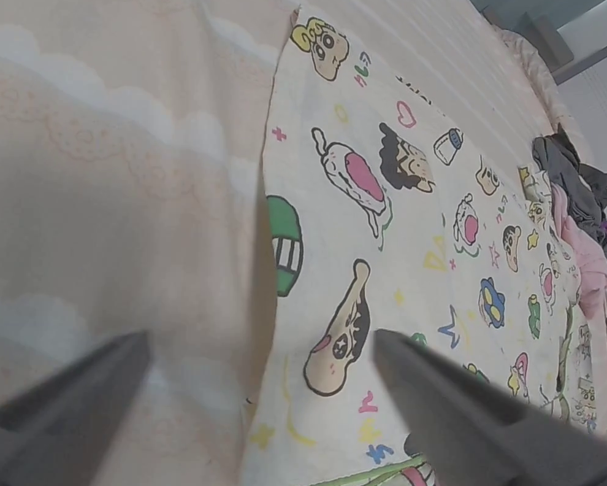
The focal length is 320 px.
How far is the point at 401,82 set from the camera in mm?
247

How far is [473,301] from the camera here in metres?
0.227

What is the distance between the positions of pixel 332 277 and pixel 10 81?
0.482 feet

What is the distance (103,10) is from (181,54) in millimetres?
42

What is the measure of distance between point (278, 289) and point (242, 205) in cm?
3.5

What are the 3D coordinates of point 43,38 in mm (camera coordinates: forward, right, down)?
(80, -98, -74)

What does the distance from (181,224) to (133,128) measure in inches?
1.55

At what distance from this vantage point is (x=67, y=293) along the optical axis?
0.078 meters

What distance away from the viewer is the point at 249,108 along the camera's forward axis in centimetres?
13.6

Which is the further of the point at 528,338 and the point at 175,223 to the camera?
the point at 528,338

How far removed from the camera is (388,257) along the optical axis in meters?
0.172

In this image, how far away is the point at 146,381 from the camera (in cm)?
8.8

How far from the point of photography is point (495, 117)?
1.437 feet

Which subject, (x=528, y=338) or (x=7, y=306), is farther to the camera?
(x=528, y=338)

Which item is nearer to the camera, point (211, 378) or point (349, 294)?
point (211, 378)

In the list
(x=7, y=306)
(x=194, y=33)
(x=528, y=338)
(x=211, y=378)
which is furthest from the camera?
(x=528, y=338)

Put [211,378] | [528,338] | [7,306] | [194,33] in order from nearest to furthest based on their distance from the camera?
[7,306] < [211,378] < [194,33] < [528,338]

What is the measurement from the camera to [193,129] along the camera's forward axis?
11.5 cm

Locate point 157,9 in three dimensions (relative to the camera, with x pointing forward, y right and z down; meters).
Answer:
(0.113, -0.067, -0.107)

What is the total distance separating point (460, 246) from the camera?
236 mm

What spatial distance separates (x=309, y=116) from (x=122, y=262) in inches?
4.65

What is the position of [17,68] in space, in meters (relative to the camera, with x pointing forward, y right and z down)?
(0.073, -0.100, -0.057)

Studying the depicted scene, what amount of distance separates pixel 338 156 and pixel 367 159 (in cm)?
2.4
